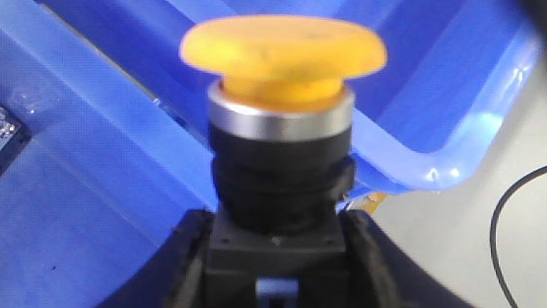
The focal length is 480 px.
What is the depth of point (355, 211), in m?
0.125
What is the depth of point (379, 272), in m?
0.090
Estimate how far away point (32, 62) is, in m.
0.183
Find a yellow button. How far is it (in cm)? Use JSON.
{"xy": [277, 61], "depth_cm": 9.4}
